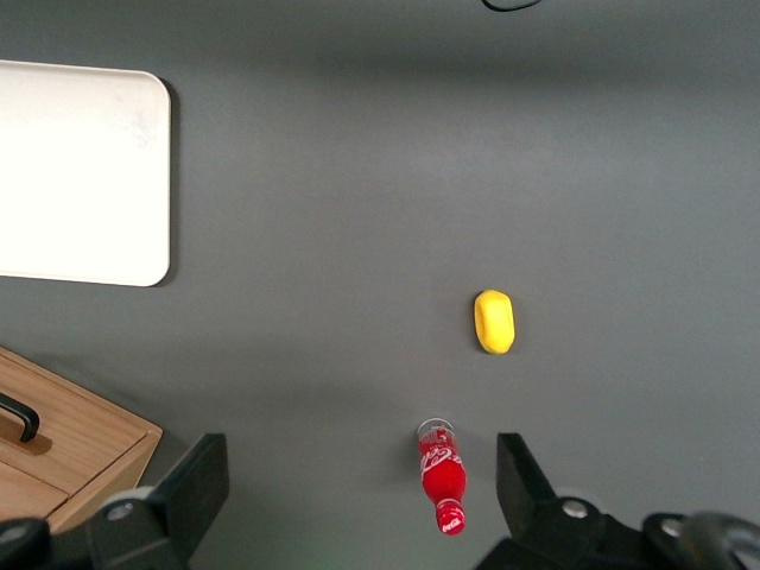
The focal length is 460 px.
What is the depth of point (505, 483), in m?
0.126
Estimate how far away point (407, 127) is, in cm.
57.4
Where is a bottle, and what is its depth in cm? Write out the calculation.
Location: (442, 469)
Opposite edges: (422, 478), (465, 474)
Size in pixels = √((465 − 422)² + (478 − 474)²) = 43 px
Real size ≈ 4.8 cm
Distance from the camera = focal length × real size / size in pixels = 460 × 4.8 / 43 = 51.3 cm
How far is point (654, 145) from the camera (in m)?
0.578
